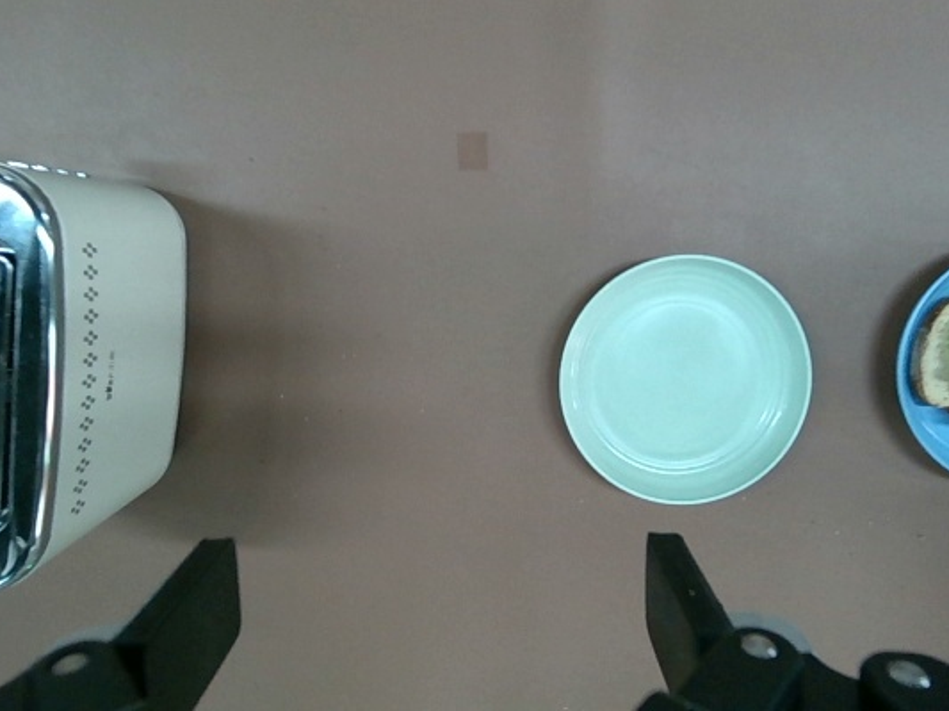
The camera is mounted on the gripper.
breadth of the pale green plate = 19.8 centimetres
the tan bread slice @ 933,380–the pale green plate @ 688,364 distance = 19.4 centimetres
